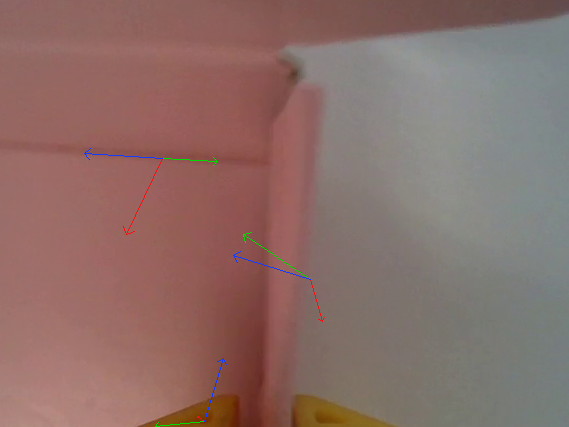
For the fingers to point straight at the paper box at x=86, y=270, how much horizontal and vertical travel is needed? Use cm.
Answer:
4.7 centimetres left and 1.9 centimetres up should do it.
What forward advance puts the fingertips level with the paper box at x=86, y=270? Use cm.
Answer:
The paper box at x=86, y=270: 2.8 centimetres.
